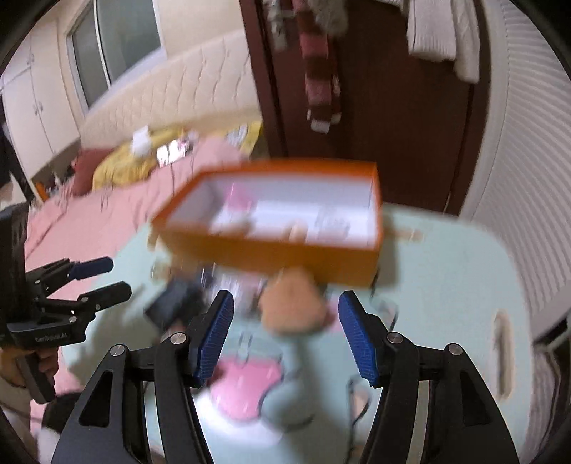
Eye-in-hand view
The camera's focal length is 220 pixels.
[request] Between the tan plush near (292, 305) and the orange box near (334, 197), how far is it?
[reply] Somewhere around 157 mm.
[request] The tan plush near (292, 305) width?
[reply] About 51 mm, judging by the image.
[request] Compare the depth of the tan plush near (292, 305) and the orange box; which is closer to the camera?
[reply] It's the tan plush.
